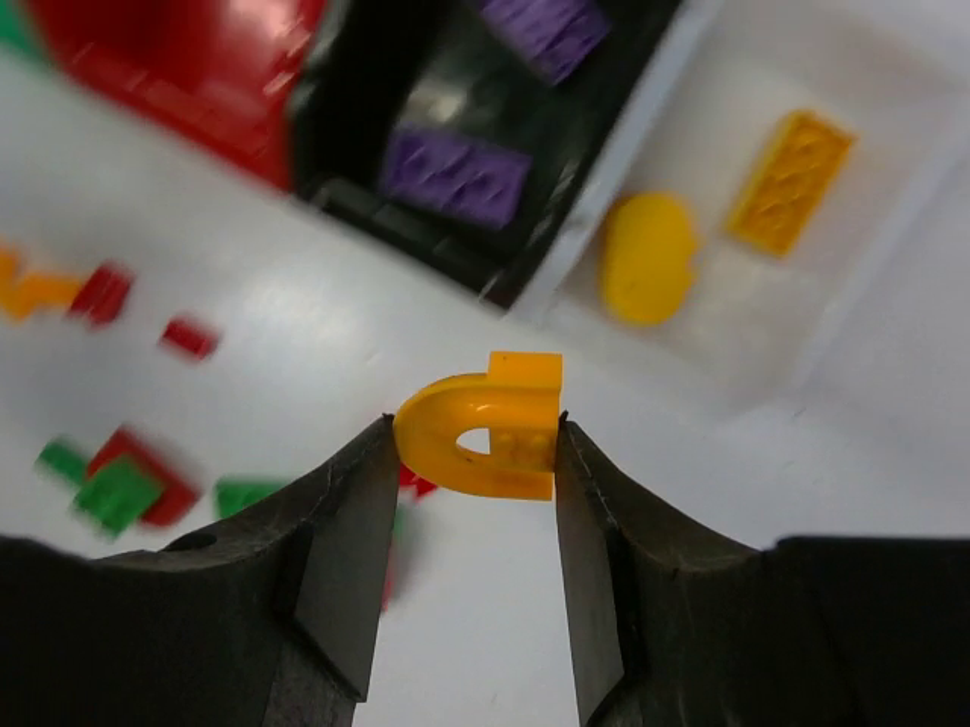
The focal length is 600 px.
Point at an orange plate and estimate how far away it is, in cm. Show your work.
Position in the image: (788, 180)
Endpoints: (753, 247), (826, 120)
Size in the image = sqrt((826 - 753)^2 + (247 - 120)^2) = 146 px
True size: about 6.7 cm
Depth = focal length * true size / size in the image = 600 * 6.7 / 146 = 27.5 cm
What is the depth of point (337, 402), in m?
0.34
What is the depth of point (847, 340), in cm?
32.2
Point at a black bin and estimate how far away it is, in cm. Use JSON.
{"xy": [366, 91], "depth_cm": 26.6}
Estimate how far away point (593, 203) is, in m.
0.24
